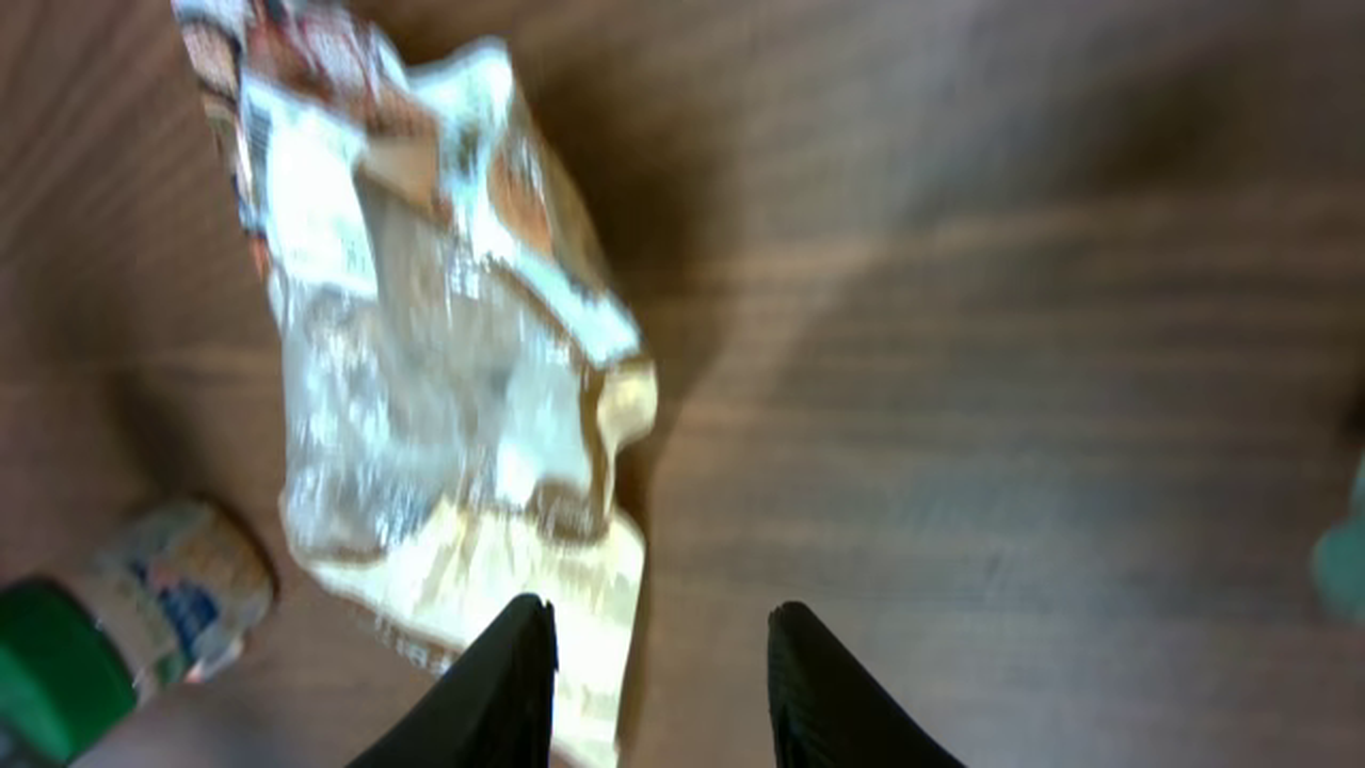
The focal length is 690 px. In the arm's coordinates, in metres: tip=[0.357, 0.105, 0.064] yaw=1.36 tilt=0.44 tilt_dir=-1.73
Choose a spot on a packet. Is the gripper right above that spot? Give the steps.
Packet: at (472, 391)
Spot straight below the gripper: (816, 409)
Gap right in the image ~ -0.078 m
Gap up in the image ~ -0.002 m
Image right, in the arm's axes = (cos(yaw), sin(yaw)) = (cos(1.36), sin(1.36)) = (0.209, 0.978)
Image up, in the arm's axes = (-sin(yaw), cos(yaw)) = (-0.978, 0.209)
Move = gap right * image right + gap up * image up = -0.078 * (0.209, 0.978) + (-0.002) * (-0.978, 0.209) = (-0.014, -0.077) m
Target = tip + move = (0.357, 0.105) + (-0.014, -0.077) = (0.343, 0.028) m
Distance to move = sqrt((-0.014)**2 + (-0.077)**2) = 0.078 m
Lined up (within 0.02 m)? 0.078 >= 0.02, so no
